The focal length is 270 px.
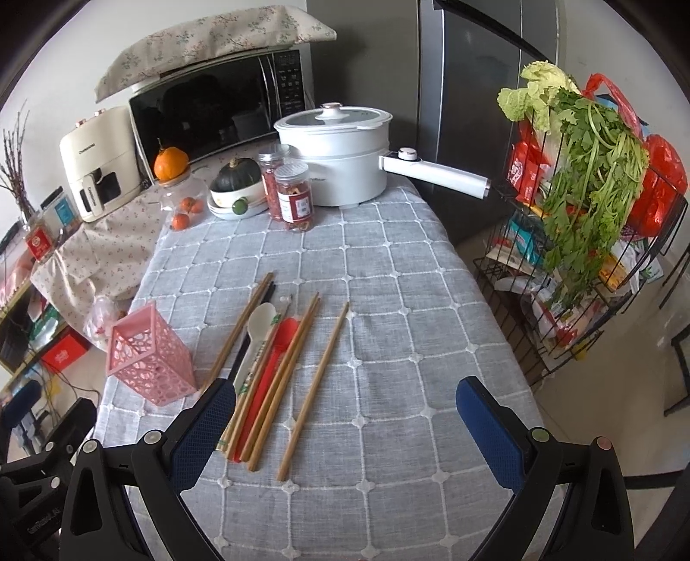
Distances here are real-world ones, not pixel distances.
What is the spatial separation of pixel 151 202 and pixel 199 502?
0.702m

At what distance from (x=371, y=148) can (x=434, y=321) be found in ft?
1.051

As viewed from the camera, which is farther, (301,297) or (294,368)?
(301,297)

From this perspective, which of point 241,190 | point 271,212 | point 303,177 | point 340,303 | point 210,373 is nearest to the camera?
point 210,373

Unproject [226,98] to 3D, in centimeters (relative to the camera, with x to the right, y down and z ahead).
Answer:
(-29.2, -49.6, 44.7)

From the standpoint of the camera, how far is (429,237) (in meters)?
0.433

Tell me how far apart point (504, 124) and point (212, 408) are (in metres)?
0.956

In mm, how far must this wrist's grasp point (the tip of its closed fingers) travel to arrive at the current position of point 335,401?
155

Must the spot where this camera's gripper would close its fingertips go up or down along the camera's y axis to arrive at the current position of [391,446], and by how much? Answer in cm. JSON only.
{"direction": "down", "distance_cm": 10.2}

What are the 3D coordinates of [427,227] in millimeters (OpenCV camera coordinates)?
(146, -139, 454)

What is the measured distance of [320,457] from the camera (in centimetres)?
22.8

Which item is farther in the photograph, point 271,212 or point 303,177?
point 271,212

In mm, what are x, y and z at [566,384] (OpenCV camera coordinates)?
(622, 228, 539)

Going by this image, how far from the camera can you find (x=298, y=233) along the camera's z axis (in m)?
0.464

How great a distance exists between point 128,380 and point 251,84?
0.667 meters

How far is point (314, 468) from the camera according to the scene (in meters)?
0.221

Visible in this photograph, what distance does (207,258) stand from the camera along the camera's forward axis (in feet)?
1.432

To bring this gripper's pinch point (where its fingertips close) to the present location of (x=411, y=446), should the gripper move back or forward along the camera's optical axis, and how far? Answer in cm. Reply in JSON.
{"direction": "forward", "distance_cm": 9.8}

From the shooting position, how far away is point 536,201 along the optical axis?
315 millimetres

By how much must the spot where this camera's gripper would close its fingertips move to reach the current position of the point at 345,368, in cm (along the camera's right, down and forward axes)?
(-0.3, 3.6, 16.4)

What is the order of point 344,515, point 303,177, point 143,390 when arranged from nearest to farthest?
point 344,515
point 143,390
point 303,177

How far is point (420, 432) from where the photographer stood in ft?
0.775

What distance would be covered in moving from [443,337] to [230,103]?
2.244ft

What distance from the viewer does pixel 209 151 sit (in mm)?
527

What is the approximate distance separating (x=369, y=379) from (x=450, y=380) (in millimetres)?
91

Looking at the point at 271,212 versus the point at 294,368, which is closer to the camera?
the point at 294,368

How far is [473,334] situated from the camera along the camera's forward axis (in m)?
0.306
